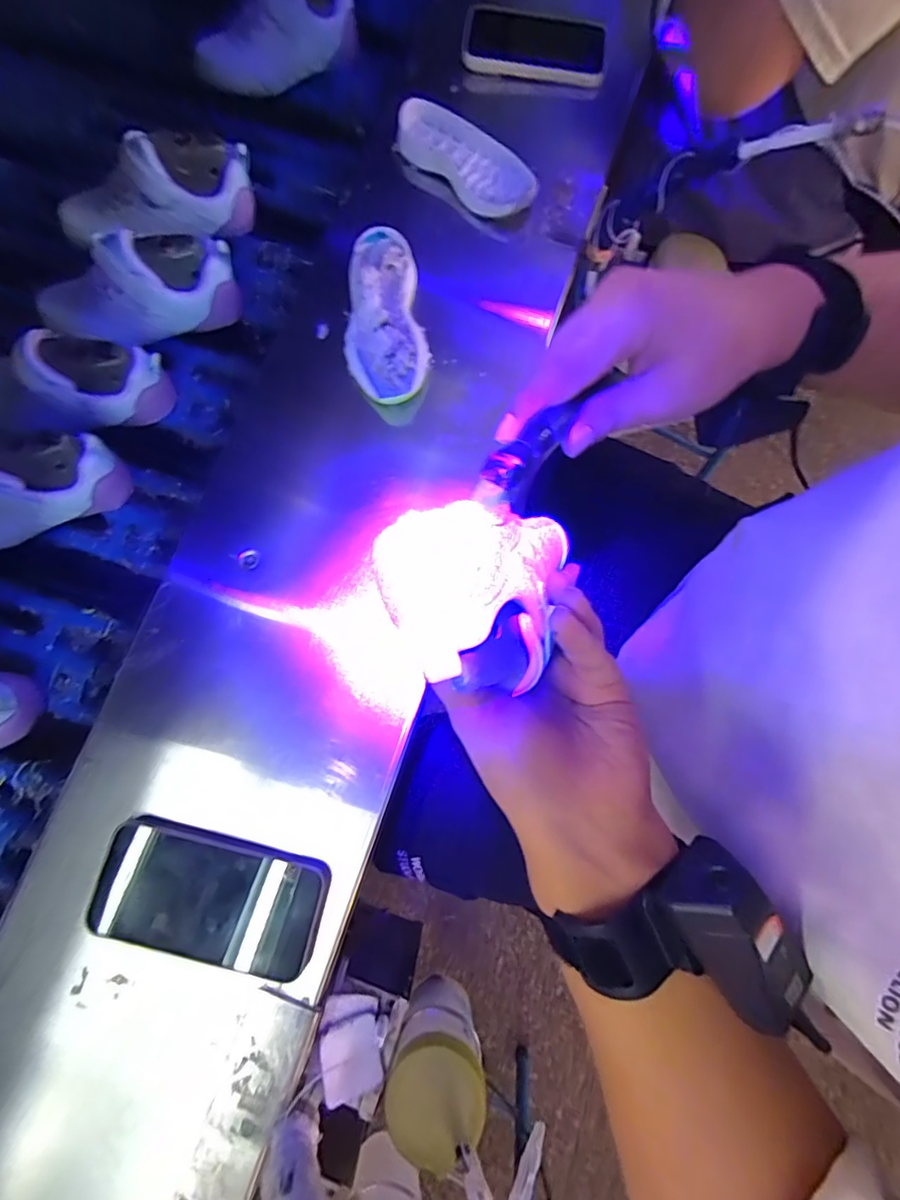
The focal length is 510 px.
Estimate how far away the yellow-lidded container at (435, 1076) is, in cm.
42.7
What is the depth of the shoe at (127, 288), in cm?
48.3
